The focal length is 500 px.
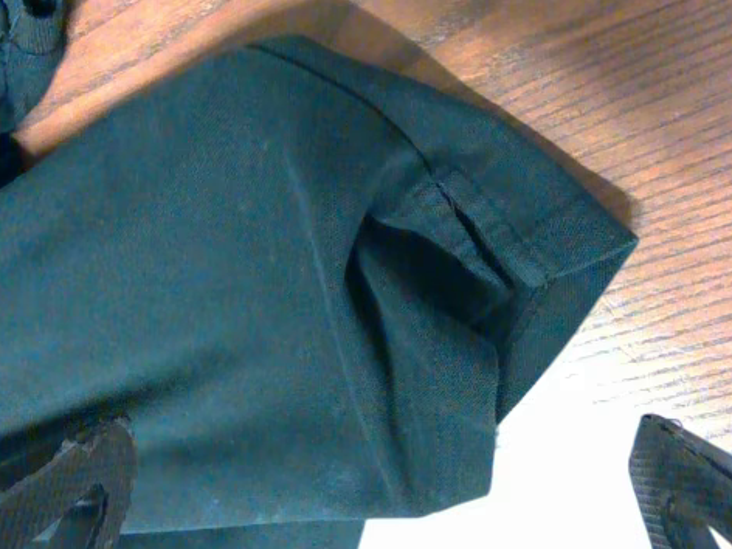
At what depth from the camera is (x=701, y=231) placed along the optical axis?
0.482 feet

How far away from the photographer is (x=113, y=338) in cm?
20.7

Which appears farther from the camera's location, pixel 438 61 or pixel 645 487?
pixel 438 61

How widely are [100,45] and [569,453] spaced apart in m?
0.227

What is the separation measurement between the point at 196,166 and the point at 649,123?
0.147m

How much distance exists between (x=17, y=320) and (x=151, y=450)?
79 mm

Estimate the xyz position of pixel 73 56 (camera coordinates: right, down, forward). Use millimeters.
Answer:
(-110, -82, 191)

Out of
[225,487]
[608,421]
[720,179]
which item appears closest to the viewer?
[720,179]

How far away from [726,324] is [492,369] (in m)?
0.074

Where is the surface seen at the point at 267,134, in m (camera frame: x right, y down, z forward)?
(-0.032, -0.046, 0.166)

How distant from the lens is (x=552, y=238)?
153 mm

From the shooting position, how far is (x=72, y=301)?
0.206m

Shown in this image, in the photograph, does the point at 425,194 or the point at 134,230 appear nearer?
the point at 425,194

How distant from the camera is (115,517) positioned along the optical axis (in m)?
0.090

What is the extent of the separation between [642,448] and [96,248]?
19.3 cm

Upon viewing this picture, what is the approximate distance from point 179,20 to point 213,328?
11.1 centimetres

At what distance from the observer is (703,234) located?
0.483 feet

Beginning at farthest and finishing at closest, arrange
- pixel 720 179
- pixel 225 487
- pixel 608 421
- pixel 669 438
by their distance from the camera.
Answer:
pixel 225 487, pixel 608 421, pixel 720 179, pixel 669 438

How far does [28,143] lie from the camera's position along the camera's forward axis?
208mm

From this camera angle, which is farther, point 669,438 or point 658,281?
point 658,281

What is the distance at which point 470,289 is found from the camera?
166 mm

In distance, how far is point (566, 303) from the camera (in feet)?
0.523

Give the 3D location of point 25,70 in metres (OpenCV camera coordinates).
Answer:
(-0.131, -0.079, 0.196)
